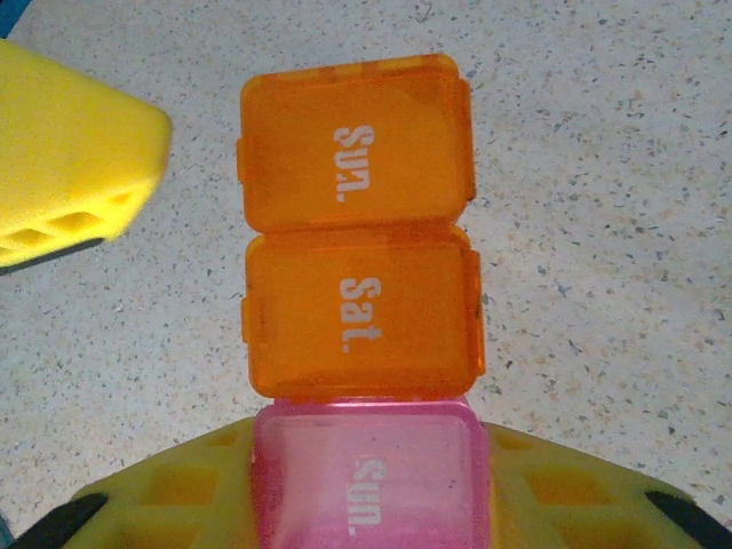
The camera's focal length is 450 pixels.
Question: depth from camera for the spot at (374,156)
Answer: 7.7 cm.

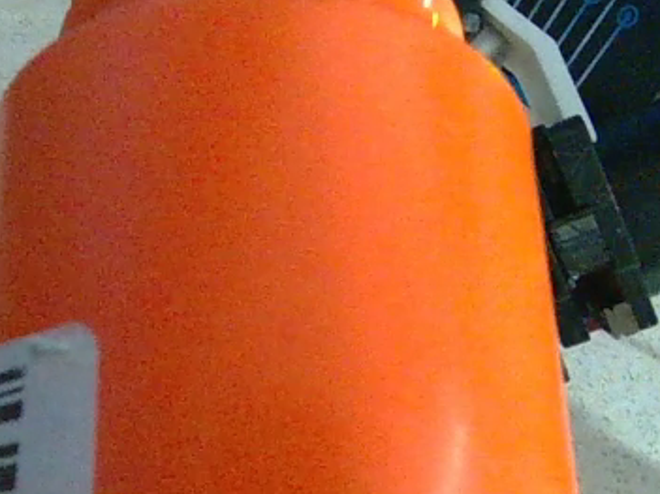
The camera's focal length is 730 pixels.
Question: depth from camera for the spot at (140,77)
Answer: 5.3 cm.

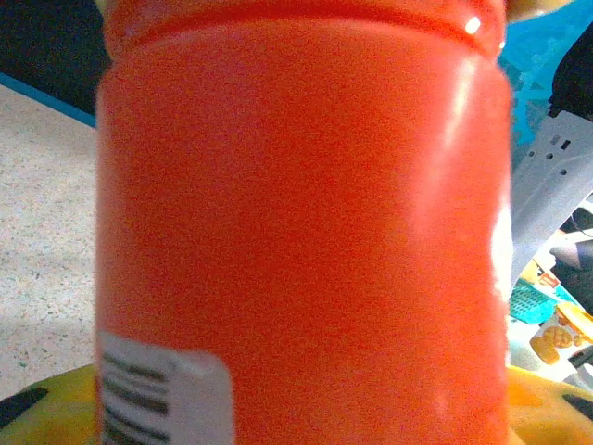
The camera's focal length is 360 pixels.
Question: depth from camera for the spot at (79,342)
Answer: 28.2 cm.

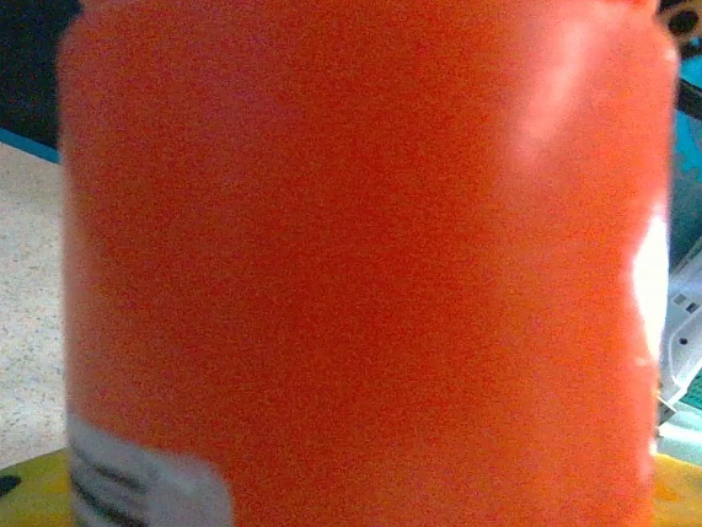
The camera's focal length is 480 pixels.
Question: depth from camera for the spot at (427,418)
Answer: 4.6 cm.

